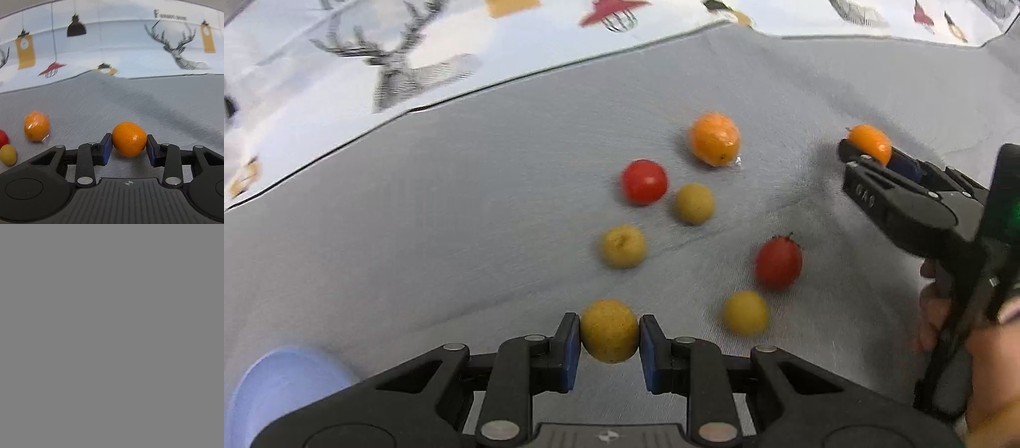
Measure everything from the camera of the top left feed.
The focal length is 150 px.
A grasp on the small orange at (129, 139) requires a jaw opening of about 3.2 centimetres.
